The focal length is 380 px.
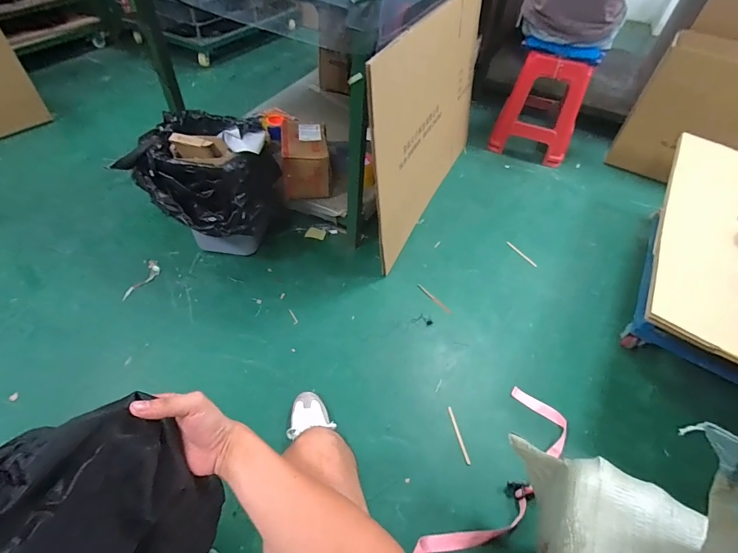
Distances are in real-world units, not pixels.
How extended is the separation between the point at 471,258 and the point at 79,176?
1.548 meters

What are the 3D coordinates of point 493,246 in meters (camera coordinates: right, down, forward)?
(0.489, -0.116, 1.490)

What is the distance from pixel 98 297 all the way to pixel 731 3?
2692 mm

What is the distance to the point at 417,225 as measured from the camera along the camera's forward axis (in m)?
1.523

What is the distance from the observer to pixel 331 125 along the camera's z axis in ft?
7.055

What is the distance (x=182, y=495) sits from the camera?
0.448 meters

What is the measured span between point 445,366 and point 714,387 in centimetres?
73.7

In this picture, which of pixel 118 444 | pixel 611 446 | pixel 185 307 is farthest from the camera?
pixel 185 307

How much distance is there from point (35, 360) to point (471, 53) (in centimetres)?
186.8

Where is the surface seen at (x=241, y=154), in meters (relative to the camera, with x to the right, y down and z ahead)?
(-0.364, -0.348, 1.087)

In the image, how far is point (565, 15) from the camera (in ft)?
4.933

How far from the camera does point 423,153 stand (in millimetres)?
1378

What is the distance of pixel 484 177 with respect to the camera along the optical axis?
1.764 metres

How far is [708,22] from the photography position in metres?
1.639

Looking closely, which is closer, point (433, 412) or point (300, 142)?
point (433, 412)

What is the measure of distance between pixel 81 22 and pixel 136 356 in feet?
6.890

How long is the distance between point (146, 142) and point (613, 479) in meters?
1.319

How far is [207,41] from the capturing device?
218.0cm

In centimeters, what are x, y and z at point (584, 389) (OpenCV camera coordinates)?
(63.1, 33.1, 111.6)

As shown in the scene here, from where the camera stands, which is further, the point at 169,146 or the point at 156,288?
the point at 156,288

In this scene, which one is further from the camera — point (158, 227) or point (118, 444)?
point (158, 227)

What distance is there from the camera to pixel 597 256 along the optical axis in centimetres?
145.1

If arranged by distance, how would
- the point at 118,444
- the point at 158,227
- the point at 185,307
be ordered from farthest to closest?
1. the point at 158,227
2. the point at 185,307
3. the point at 118,444
